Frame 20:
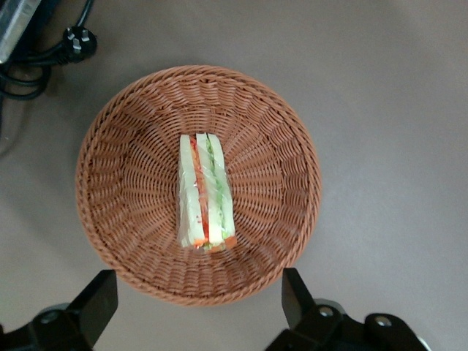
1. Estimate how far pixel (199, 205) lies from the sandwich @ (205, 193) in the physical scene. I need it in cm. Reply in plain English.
~1.7cm
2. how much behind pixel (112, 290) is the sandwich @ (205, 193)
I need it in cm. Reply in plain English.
Close to 15.2cm.
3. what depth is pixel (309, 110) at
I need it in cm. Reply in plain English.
It's about 37.5cm away.
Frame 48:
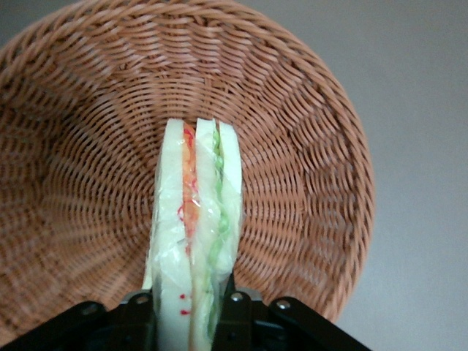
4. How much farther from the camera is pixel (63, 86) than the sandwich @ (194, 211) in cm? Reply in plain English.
By about 6.7cm.
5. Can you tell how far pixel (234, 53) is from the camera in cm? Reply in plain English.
Looks like 20.8cm.
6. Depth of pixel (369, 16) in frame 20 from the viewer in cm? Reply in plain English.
Close to 35.9cm.
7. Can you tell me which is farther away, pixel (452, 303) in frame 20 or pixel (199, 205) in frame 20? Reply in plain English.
That's pixel (452, 303) in frame 20.
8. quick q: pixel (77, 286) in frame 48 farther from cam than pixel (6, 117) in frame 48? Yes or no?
yes
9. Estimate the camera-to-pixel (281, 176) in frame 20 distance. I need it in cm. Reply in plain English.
I'd estimate 37.9cm.
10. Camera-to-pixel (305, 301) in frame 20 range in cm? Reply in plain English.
About 11.4cm from the camera.
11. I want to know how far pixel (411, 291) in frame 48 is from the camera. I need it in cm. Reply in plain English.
Maybe 27.5cm.
